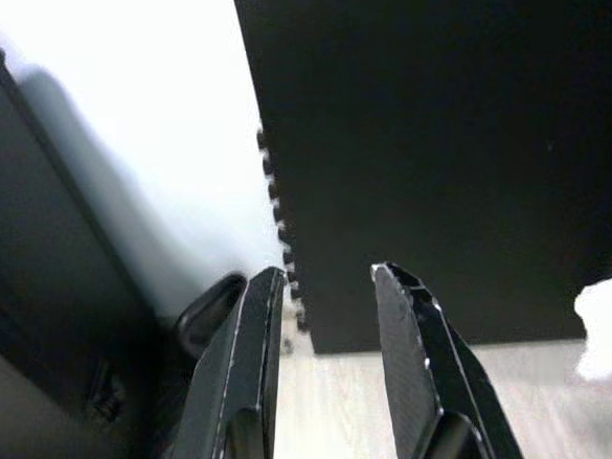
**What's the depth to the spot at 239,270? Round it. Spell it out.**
ninety-seven centimetres

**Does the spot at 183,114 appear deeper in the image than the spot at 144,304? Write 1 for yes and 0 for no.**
0

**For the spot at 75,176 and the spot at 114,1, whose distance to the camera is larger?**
the spot at 75,176

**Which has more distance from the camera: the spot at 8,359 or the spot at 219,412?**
the spot at 8,359

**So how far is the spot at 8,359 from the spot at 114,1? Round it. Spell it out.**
fifty-one centimetres

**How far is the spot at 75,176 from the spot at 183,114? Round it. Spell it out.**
twenty-six centimetres

